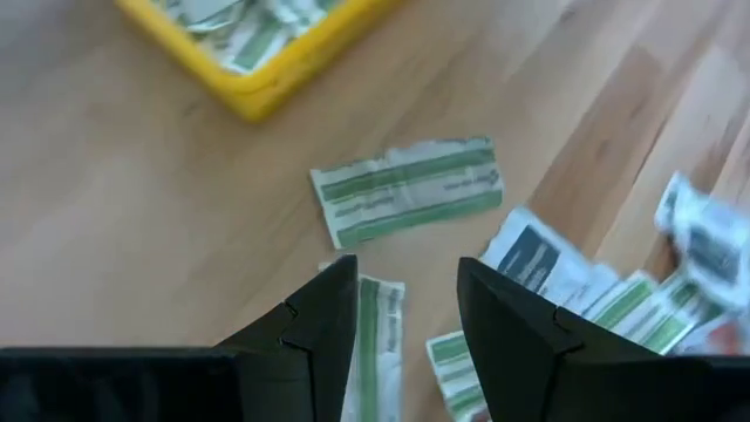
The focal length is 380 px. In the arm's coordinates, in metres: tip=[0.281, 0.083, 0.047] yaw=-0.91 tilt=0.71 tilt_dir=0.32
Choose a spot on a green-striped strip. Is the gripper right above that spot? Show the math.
Green-striped strip: pixel (376, 227)
Where the gripper would land: (372, 296)
Gap right in the picture ~ 0.001 m
Gap up in the picture ~ 0.027 m
Picture right, in the arm's axes = (cos(yaw), sin(yaw)) = (cos(-0.91), sin(-0.91)) = (0.614, -0.790)
Picture up, in the arm's axes = (-sin(yaw), cos(yaw)) = (0.790, 0.614)
Move = gap right * picture right + gap up * picture up = 0.001 * (0.614, -0.790) + 0.027 * (0.790, 0.614) = (0.022, 0.016) m
Goal = tip + move = (0.281, 0.083) + (0.022, 0.016) = (0.303, 0.099) m
Length of the move = sqrt(0.022**2 + 0.016**2) = 0.027 m
Lined up (within 0.02 m)? 0.027 >= 0.02, so no
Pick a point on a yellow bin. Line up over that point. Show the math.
Yellow bin: pixel (253, 93)
Where the gripper would land: (372, 296)
Gap right in the picture ~ -0.048 m
Gap up in the picture ~ 0.045 m
Picture right, in the arm's axes = (cos(yaw), sin(yaw)) = (cos(-0.91), sin(-0.91)) = (0.614, -0.790)
Picture up, in the arm's axes = (-sin(yaw), cos(yaw)) = (0.790, 0.614)
Move = gap right * picture right + gap up * picture up = -0.048 * (0.614, -0.790) + 0.045 * (0.790, 0.614) = (0.006, 0.066) m
Goal = tip + move = (0.281, 0.083) + (0.006, 0.066) = (0.287, 0.149) m
Length of the move = sqrt(0.006**2 + 0.066**2) = 0.066 m
Already lined up (within 0.02 m)? 0.066 >= 0.02, so no
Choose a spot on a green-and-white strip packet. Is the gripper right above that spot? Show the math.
Green-and-white strip packet: pixel (434, 182)
Where the gripper would land: (372, 296)
Gap right in the picture ~ 0.025 m
Gap up in the picture ~ 0.049 m
Picture right, in the arm's axes = (cos(yaw), sin(yaw)) = (cos(-0.91), sin(-0.91)) = (0.614, -0.790)
Picture up, in the arm's axes = (-sin(yaw), cos(yaw)) = (0.790, 0.614)
Move = gap right * picture right + gap up * picture up = 0.025 * (0.614, -0.790) + 0.049 * (0.790, 0.614) = (0.054, 0.010) m
Goal = tip + move = (0.281, 0.083) + (0.054, 0.010) = (0.335, 0.093) m
Length of the move = sqrt(0.054**2 + 0.010**2) = 0.055 m
Lined up (within 0.02 m)? 0.055 >= 0.02, so no
